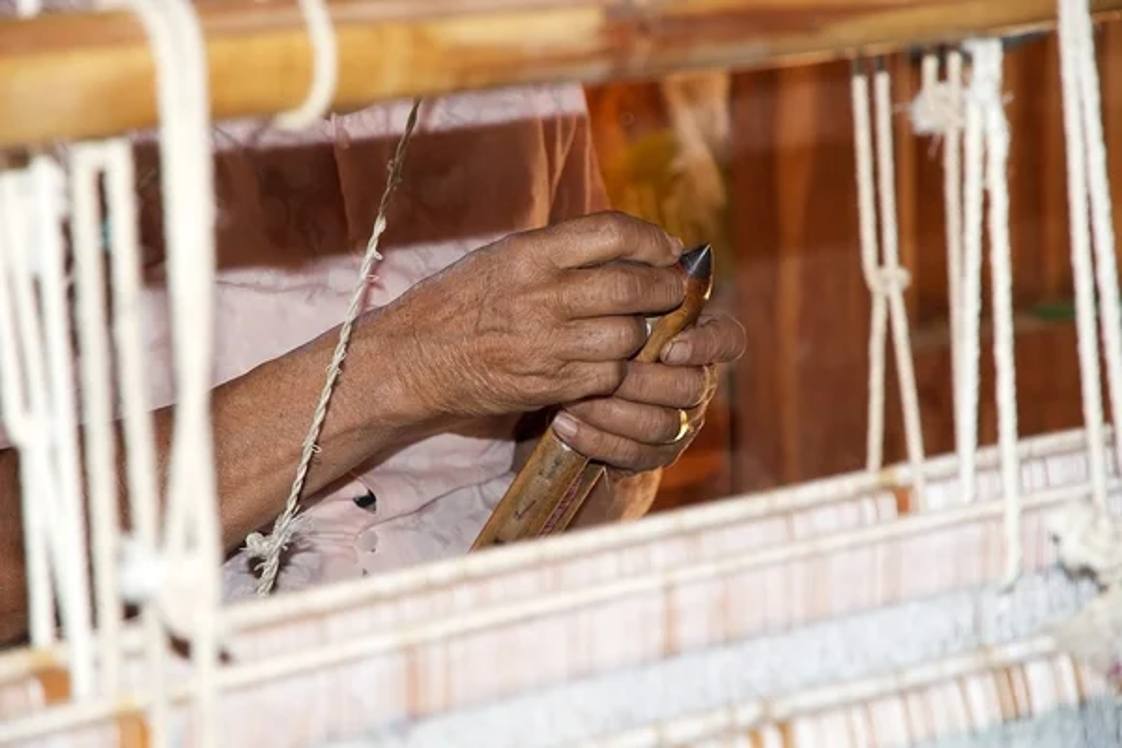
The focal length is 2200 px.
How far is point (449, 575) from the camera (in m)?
1.127
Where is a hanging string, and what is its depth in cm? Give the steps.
Position in the image: (96, 404)
Endpoints: (81, 146), (111, 692)
Apparent span = √((111 − 81)² + (692 − 146)²) = 547 px
Physical span ≈ 25.5 cm
Distance = focal length × physical span / apparent span = 2200 × 25.5 / 547 = 102.6 cm
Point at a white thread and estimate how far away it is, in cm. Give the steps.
Position in the image: (999, 275)
Endpoints: (988, 40), (1014, 578)
Apparent span = √((1014 − 988)² + (578 − 40)²) = 539 px
Physical span ≈ 28.8 cm
Distance = focal length × physical span / apparent span = 2200 × 28.8 / 539 = 117.6 cm
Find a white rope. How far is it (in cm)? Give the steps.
Position in the image: (135, 410)
Endpoints: (118, 141), (158, 741)
Apparent span = √((158 − 118)² + (741 − 141)²) = 601 px
Physical span ≈ 27.7 cm
Distance = focal length × physical span / apparent span = 2200 × 27.7 / 601 = 101.4 cm
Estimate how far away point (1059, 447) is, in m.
1.257
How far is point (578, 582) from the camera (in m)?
1.150
